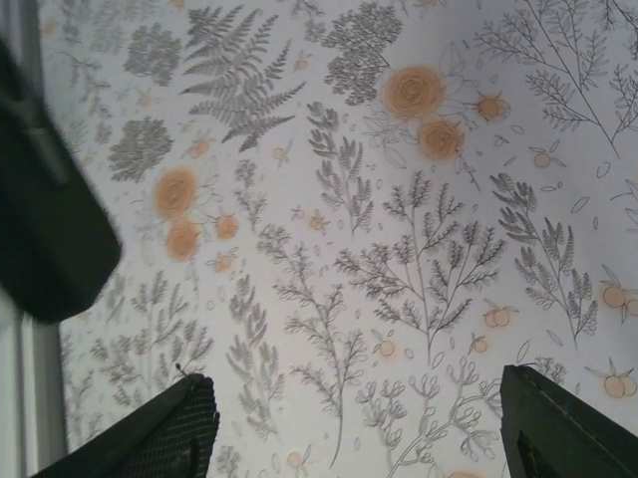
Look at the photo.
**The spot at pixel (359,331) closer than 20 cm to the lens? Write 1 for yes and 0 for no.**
0

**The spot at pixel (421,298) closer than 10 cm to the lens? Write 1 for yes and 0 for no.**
0

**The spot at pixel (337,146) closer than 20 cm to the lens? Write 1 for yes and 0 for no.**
0

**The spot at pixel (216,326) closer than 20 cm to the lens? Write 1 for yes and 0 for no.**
0

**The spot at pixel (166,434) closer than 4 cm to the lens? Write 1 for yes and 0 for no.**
0

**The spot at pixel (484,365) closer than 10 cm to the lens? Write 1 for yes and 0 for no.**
0

